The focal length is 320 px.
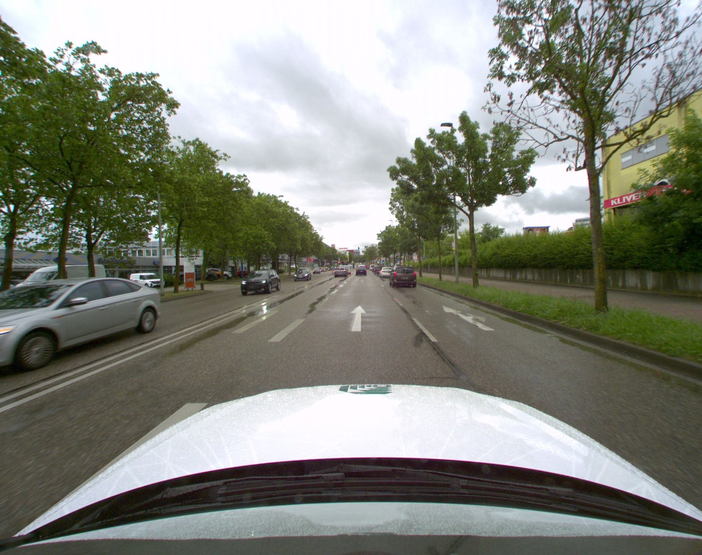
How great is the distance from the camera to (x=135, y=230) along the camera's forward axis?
24.8m

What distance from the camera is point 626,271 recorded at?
43.9 ft

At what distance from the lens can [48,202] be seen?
2159 cm

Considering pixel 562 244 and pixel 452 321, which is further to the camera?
pixel 562 244

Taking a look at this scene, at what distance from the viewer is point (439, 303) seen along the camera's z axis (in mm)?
12867

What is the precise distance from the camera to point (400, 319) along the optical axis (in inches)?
363

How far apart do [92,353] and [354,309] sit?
7.39m

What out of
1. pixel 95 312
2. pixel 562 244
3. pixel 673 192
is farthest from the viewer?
pixel 562 244

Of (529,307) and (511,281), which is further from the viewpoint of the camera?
(511,281)

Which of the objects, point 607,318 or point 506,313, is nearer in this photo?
point 607,318

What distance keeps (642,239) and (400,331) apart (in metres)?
11.7

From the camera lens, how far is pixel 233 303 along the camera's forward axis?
14878 mm

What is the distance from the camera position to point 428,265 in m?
55.4

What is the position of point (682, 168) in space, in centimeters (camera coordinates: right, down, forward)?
(1062, -344, 969)

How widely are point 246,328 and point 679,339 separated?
8.71 metres

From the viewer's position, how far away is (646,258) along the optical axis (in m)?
12.1

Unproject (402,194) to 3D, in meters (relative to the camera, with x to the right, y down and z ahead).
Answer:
(2.88, -4.57, 17.45)

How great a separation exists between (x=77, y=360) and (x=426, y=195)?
15.5 m

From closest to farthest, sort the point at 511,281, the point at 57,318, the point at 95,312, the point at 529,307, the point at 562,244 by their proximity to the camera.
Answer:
the point at 57,318 → the point at 95,312 → the point at 529,307 → the point at 562,244 → the point at 511,281

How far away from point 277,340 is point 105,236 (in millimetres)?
27831

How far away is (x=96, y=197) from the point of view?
20.0 metres

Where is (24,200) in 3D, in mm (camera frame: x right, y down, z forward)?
(-16705, -3910, 16716)

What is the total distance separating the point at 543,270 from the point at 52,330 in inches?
883
